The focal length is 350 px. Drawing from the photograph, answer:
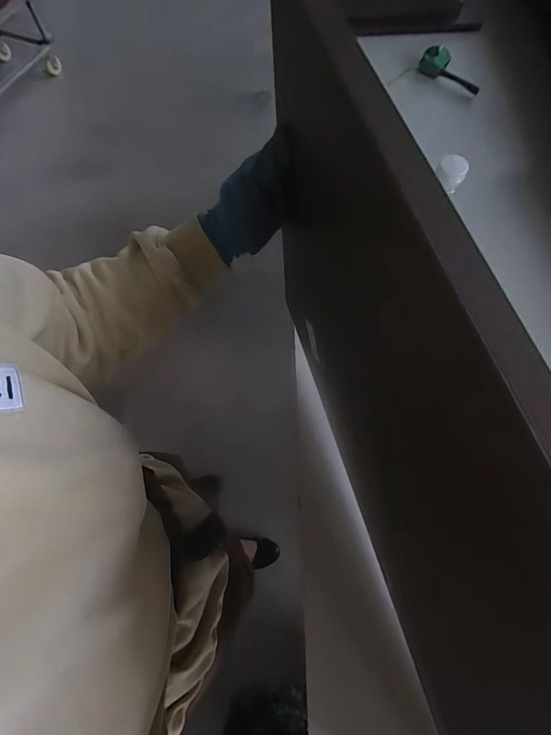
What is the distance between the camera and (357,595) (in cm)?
61.0

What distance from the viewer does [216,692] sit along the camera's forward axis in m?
0.96

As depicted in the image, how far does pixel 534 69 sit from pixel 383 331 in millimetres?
905

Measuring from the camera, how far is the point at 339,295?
58.6 centimetres

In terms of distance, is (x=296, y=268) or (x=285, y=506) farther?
(x=285, y=506)

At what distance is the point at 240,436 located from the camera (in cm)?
121.5

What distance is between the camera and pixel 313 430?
700 millimetres

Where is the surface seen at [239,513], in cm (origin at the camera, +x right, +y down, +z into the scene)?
(-12.9, 52.5, 126.0)

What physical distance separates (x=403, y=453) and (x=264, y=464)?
2.090ft

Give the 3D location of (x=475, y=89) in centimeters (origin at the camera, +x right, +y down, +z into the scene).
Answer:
(52.6, -73.1, 92.0)

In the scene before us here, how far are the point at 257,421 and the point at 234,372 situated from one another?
0.19 metres

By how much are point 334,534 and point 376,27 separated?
5.015 feet

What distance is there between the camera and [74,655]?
0.17 meters

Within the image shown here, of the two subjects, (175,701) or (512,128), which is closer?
(175,701)

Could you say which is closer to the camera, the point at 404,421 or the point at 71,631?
the point at 71,631

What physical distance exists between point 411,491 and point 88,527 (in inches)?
24.94

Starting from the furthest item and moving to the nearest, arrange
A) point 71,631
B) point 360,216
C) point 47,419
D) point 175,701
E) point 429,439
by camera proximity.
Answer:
point 429,439 → point 360,216 → point 175,701 → point 47,419 → point 71,631

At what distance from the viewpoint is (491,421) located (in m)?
0.64

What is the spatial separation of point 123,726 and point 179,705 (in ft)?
0.66

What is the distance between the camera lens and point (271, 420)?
118.3cm

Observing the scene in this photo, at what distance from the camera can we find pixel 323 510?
2.251ft

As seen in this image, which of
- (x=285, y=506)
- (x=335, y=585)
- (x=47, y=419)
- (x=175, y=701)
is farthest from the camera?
(x=285, y=506)

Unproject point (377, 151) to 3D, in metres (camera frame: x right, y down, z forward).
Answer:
(0.107, -0.227, 0.368)
